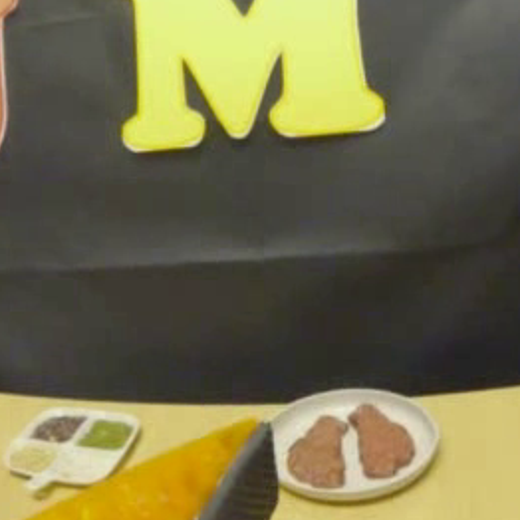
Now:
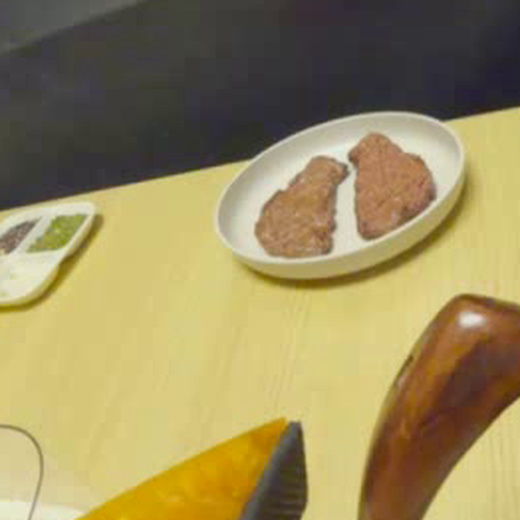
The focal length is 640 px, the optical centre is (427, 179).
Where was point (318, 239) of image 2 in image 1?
[336, 476]
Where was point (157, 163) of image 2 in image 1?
[171, 386]
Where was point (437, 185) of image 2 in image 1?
[417, 448]
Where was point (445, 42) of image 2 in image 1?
[415, 331]
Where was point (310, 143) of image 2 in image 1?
[319, 405]
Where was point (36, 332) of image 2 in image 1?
hidden
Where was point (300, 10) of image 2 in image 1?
[311, 295]
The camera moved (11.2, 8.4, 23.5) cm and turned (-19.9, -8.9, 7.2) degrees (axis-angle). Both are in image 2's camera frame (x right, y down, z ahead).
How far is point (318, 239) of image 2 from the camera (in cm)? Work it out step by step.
Match in image 1: (336, 476)
Lens distortion: too large to triangulate
Depth by eye ≈ 44.3 cm
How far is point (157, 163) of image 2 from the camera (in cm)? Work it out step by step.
Match in image 1: (171, 386)
Lens distortion: too large to triangulate
Depth by eye ≈ 69.6 cm
